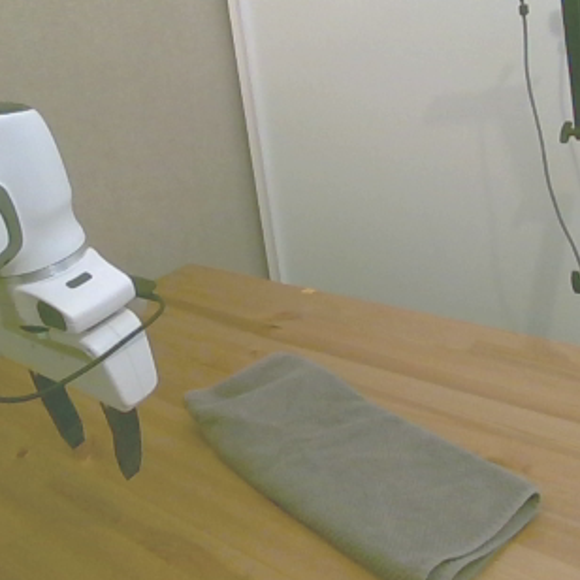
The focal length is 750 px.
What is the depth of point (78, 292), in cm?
59.5
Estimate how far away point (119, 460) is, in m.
0.667
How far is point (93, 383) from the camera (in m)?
0.624
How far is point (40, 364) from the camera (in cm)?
67.7
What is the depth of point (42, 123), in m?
0.598
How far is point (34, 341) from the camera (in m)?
0.667
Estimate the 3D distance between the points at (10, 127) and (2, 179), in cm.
4.1
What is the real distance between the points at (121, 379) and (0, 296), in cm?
12.1
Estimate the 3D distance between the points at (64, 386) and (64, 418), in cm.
3.2
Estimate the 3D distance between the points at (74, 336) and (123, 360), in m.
0.043
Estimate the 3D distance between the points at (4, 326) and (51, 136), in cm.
20.8
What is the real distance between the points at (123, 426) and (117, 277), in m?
0.141
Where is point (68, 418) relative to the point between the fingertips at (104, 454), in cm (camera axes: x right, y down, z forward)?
-3.8, -3.0, 1.4
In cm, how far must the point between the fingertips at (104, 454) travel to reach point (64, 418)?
5.2
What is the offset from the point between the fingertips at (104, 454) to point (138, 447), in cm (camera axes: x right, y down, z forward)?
4.0, -1.9, -3.4
